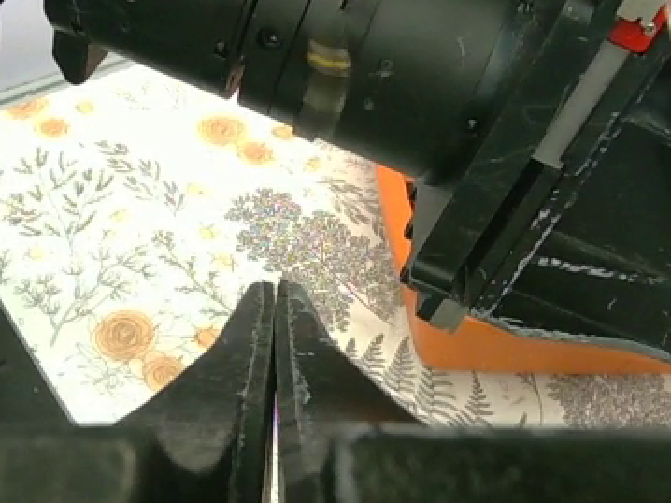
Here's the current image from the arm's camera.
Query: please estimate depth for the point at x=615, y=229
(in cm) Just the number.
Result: 18.9
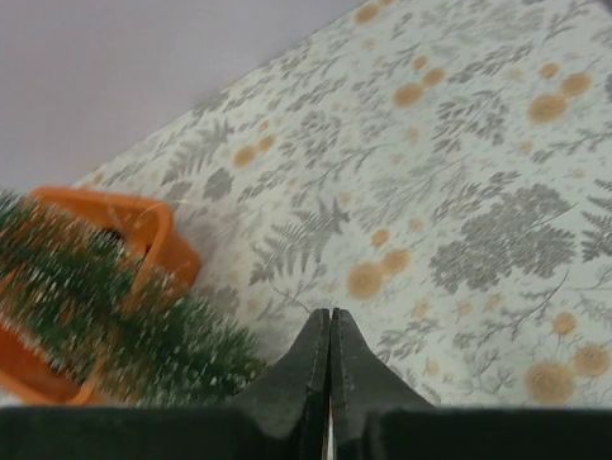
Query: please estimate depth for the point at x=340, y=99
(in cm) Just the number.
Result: 72.4
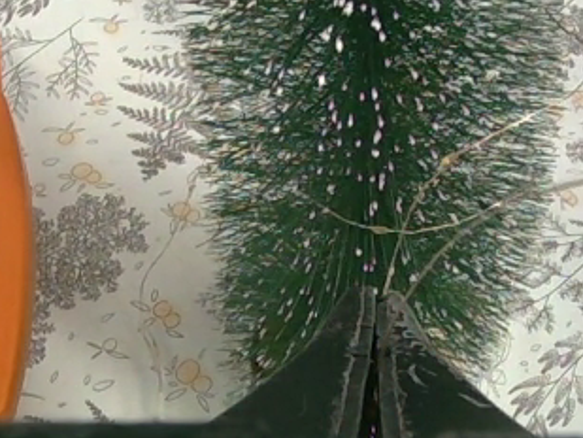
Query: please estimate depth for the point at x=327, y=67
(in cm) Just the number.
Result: 19.0
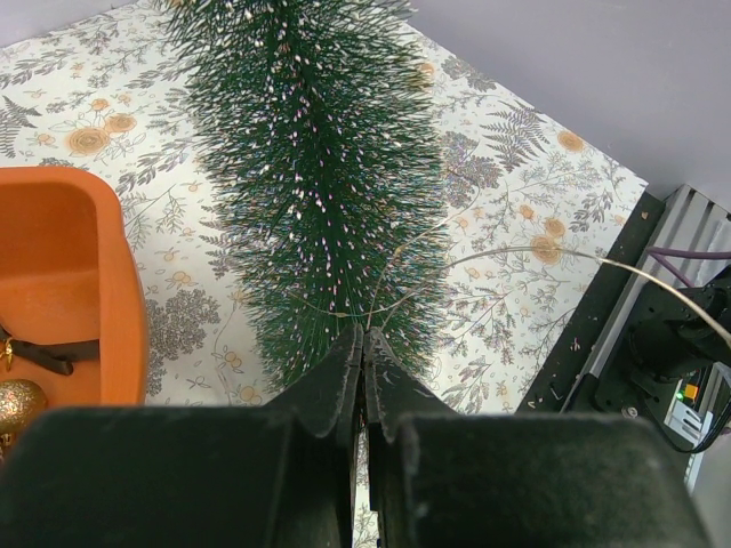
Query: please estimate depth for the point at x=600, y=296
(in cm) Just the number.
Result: 52.2
